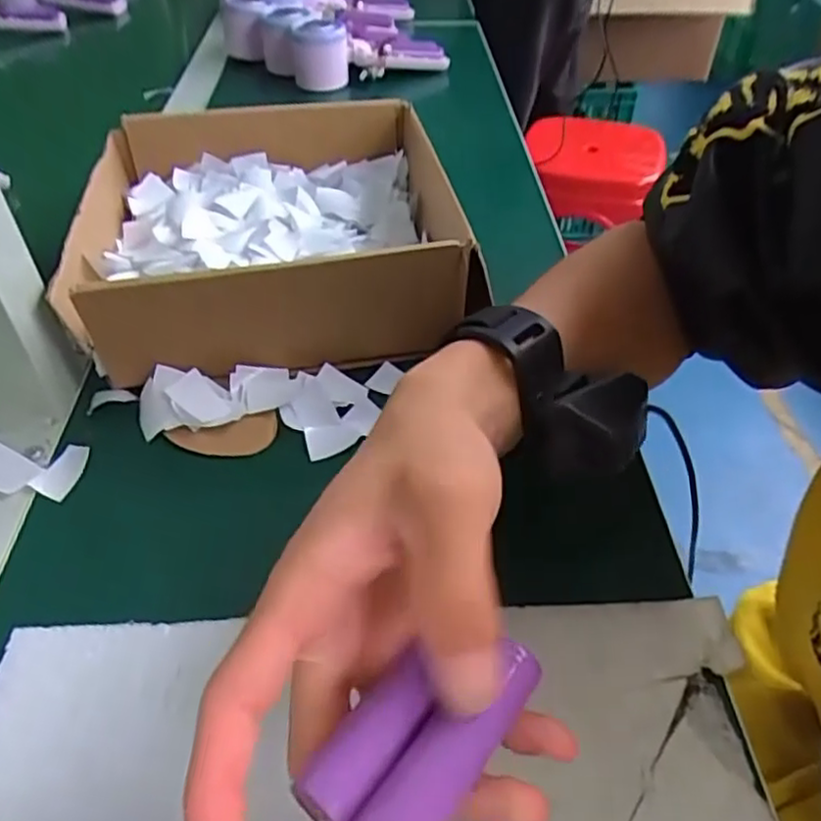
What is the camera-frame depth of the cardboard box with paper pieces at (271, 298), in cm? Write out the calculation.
Edges: (47, 290), (478, 245)
Physical size across the view ≈ 27.3 cm
Size in pixels = sqrt((478 - 47)^2 + (290 - 245)^2) = 433 px
Focal length ≈ 690 px
Distance from the camera = focal length * physical size / size in pixels = 690 * 27.3 / 433 = 43.5 cm
